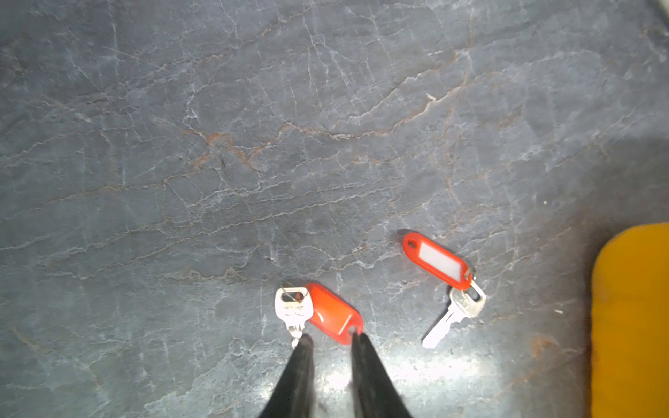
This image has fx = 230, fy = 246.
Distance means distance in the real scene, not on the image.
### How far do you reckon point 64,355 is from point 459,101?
Approximately 300 mm.

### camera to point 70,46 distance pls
Approximately 152 mm.

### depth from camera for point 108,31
Approximately 154 mm.

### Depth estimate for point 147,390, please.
Approximately 146 mm.

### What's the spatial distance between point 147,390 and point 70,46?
Approximately 213 mm.

